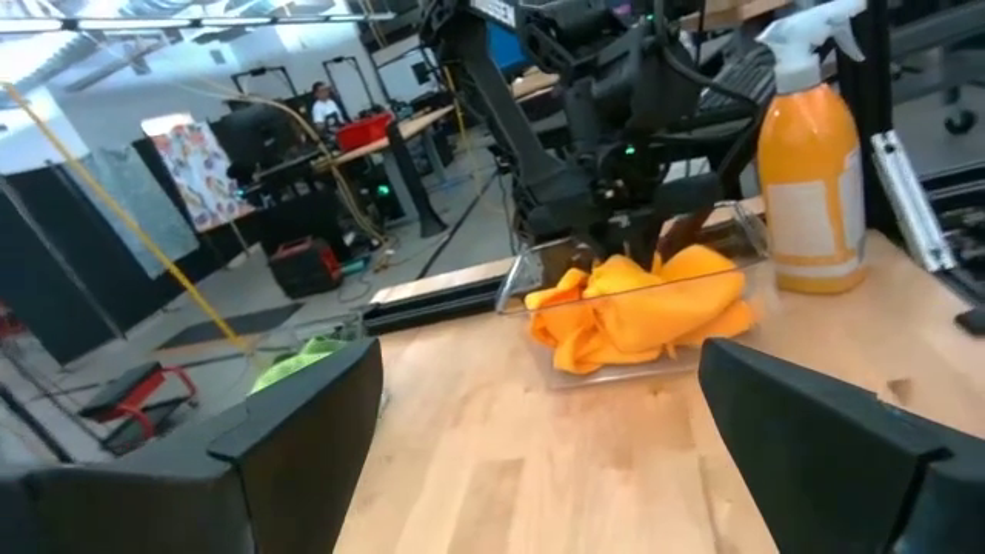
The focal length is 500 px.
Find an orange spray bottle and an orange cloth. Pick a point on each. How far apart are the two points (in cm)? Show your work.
Orange spray bottle: at (808, 162), depth ≈ 43.9 cm
Orange cloth: at (617, 314), depth ≈ 44.7 cm
Gap in the image plane ≈ 21.6 cm
Depth gap = 44.7 - 43.9 = 0.8 cm
Straight-line distance = √(gap in the image plane² + depth gap²) = √(21.6² + 0.8²) = 21.6 cm
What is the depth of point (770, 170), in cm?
46.3
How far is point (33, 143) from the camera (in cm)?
468.4
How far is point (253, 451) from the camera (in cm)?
6.2
